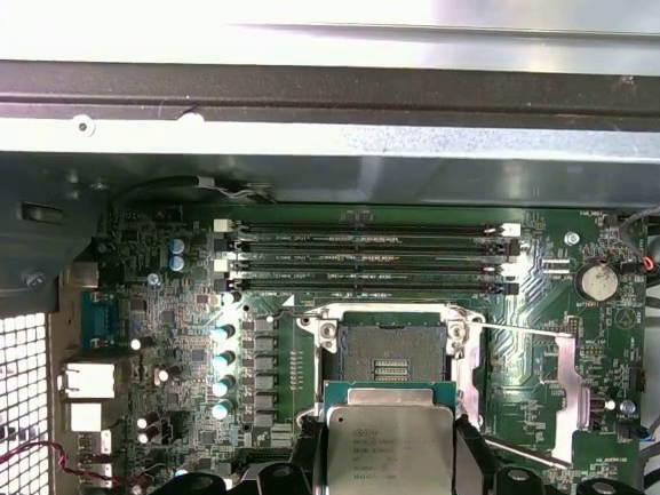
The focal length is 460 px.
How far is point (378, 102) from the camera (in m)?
0.096
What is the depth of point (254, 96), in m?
0.096
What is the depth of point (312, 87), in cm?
9.6
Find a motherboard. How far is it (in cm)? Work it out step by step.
Position in the image: (243, 311)
Edge pixels: (129, 356), (642, 339)
Apparent span = √((642 − 129)² + (356 − 339)²) = 513 px
True span ≈ 28.4 cm
Distance = focal length × true span ÷ apparent span = 460 × 28.4 ÷ 513 = 25.5 cm
